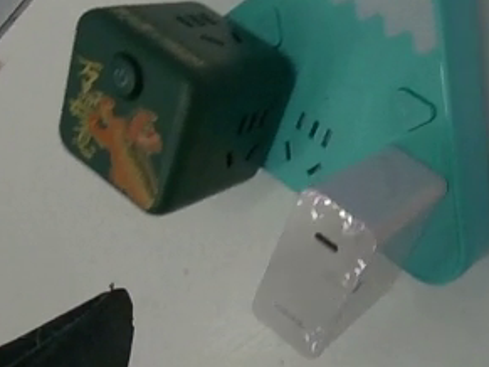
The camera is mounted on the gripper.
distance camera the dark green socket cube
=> Approx. 20.4 centimeters
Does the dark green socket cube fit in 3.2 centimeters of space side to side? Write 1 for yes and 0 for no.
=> 0
